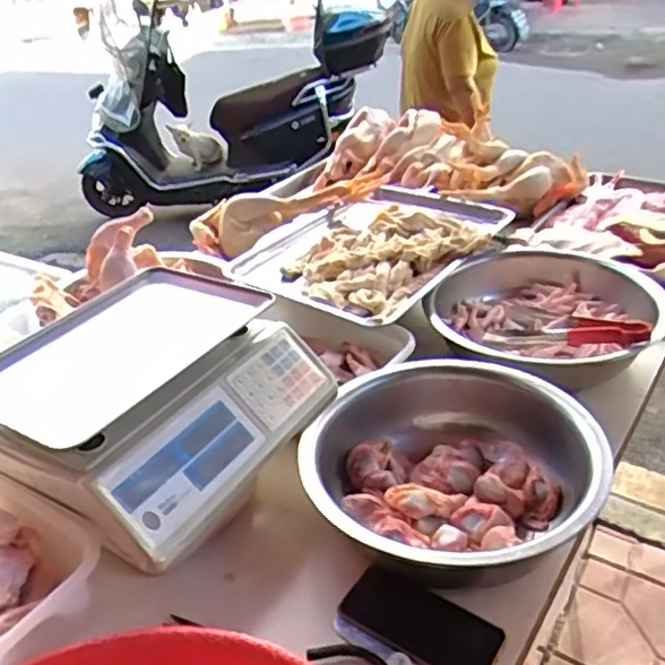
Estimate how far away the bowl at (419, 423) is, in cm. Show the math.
Opposite edges: (297, 470), (612, 470)
Real span: about 37.4 cm
Span in pixels = 612 - 297 = 315 px
Focal length: about 670 px
Distance from the camera = focal length * real span / span in pixels = 670 * 37.4 / 315 = 79.5 cm
